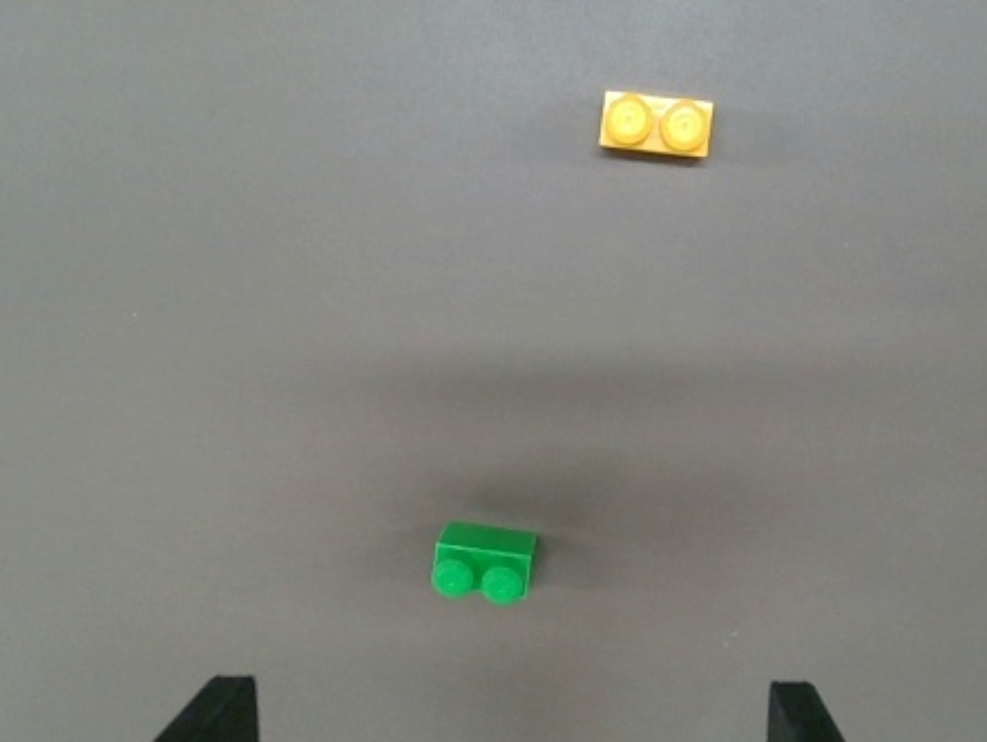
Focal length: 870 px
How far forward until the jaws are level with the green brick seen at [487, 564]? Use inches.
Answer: Estimated 15.3 in.
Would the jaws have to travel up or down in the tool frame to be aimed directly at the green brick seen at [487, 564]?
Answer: Move the gripper down.
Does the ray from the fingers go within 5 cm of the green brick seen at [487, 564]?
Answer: No
